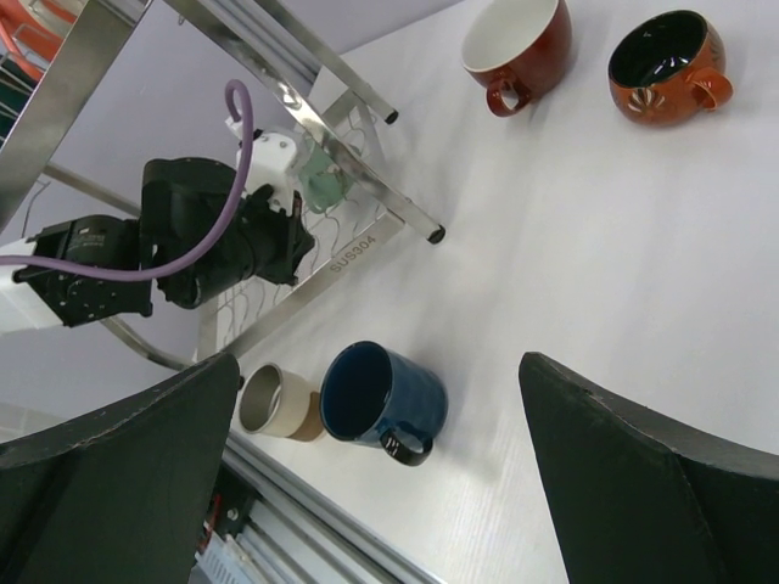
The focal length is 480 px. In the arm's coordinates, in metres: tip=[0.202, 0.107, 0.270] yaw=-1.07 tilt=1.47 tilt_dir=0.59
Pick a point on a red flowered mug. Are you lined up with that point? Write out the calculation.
Red flowered mug: pixel (674, 45)
Going straight down, the gripper lands at: (637, 484)
Gap right in the image ≈ 0.130 m
Gap up in the image ≈ 0.323 m
Image right, in the arm's axes = (cos(yaw), sin(yaw)) = (cos(-1.07), sin(-1.07)) = (0.480, -0.877)
Image up, in the arm's axes = (-sin(yaw), cos(yaw)) = (0.877, 0.480)
Move = gap right × image right + gap up × image up = 0.130 × (0.480, -0.877) + 0.323 × (0.877, 0.480) = (0.346, 0.041) m
Goal = tip + move = (0.202, 0.107) + (0.346, 0.041) = (0.548, 0.148) m
Distance to move = √(0.346² + 0.041²) = 0.348 m
Lined up (within 0.02 m)? 0.348 ≥ 0.02, so no
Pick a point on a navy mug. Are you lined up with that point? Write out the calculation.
Navy mug: pixel (398, 404)
Going straight down, the gripper lands at: (637, 484)
Gap right in the image ≈ -0.149 m
Gap up in the image ≈ 0.072 m
Image right, in the arm's axes = (cos(yaw), sin(yaw)) = (cos(-1.07), sin(-1.07)) = (0.480, -0.877)
Image up, in the arm's axes = (-sin(yaw), cos(yaw)) = (0.877, 0.480)
Move = gap right × image right + gap up × image up = -0.149 × (0.480, -0.877) + 0.072 × (0.877, 0.480) = (-0.008, 0.165) m
Goal = tip + move = (0.202, 0.107) + (-0.008, 0.165) = (0.194, 0.272) m
Distance to move = √((-0.008)² + 0.165²) = 0.165 m
Lined up (within 0.02 m)? 0.165 ≥ 0.02, so no
